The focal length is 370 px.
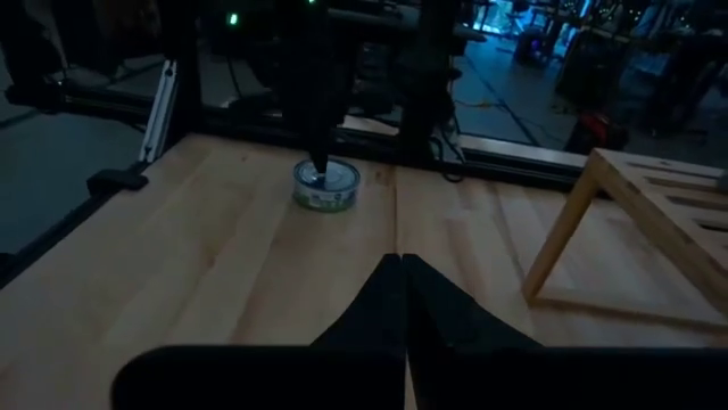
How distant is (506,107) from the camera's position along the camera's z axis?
3.552 m

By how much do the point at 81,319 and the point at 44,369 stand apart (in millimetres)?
43

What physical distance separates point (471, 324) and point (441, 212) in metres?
0.449

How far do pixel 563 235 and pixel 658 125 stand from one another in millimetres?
4263

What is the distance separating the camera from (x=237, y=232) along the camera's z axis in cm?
40.7

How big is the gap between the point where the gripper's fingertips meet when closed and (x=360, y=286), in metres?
0.267

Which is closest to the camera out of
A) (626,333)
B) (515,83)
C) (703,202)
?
(703,202)

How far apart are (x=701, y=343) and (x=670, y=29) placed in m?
4.402

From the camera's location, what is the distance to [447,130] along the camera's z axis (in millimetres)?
609

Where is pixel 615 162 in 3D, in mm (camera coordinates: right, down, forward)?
(198, -36, 290)

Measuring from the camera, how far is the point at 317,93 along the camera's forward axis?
37.2 cm

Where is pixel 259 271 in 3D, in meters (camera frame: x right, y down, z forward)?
(-0.106, 0.063, 0.365)

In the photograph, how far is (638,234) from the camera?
20.94 inches

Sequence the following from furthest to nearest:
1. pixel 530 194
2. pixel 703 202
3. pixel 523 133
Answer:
pixel 523 133 → pixel 530 194 → pixel 703 202

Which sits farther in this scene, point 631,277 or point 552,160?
point 552,160

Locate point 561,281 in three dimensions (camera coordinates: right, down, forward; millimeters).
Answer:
(223, 85, 419)

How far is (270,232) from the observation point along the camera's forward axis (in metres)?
0.416

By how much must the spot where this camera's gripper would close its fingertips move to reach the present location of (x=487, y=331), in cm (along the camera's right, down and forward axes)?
(1.0, 0.3, -4.7)

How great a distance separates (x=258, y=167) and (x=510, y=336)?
0.513m

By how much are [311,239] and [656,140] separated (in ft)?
13.420

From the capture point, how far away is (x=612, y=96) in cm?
364.6

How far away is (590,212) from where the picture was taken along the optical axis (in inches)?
22.32

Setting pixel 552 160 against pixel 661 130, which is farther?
pixel 661 130

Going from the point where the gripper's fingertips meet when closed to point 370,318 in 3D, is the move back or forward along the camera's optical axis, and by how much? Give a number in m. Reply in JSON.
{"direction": "back", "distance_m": 0.043}

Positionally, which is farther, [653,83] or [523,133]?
[653,83]

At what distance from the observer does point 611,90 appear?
3.631m

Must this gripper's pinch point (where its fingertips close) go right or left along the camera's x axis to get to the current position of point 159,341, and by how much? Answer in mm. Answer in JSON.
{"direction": "left", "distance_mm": 173}
